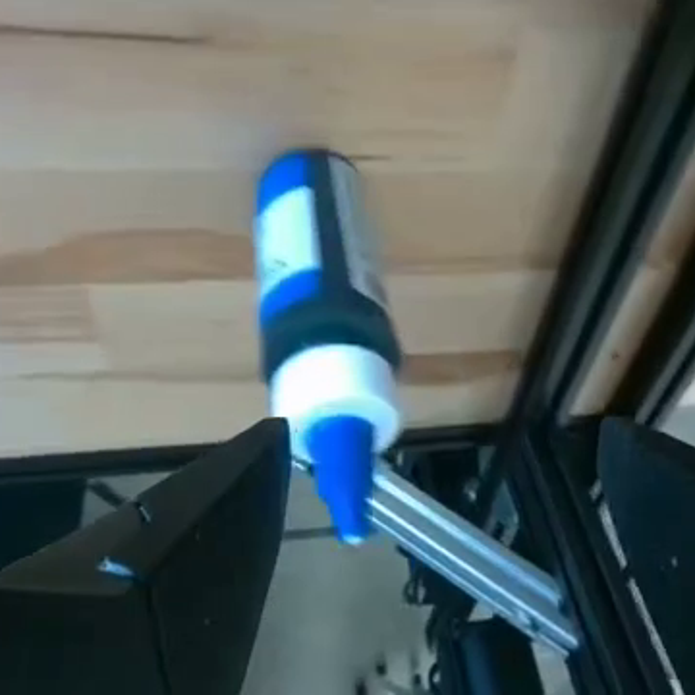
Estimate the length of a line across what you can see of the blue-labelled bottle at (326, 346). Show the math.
Actual size: about 3.1 cm
Endpoints: (263, 352), (396, 341)
Apparent size = sqrt((396 - 263)^2 + (352 - 341)^2) = 133 px
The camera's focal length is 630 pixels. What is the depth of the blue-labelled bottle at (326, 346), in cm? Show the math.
Depth = focal length * actual size / apparent size = 630 * 3.1 / 133 = 14.7 cm
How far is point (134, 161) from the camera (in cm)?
18.8
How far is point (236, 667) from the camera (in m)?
0.080
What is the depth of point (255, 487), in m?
0.086
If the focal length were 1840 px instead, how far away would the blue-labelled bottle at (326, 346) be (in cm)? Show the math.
Depth = focal length * actual size / apparent size = 1840 * 3.1 / 133 = 42.9 cm
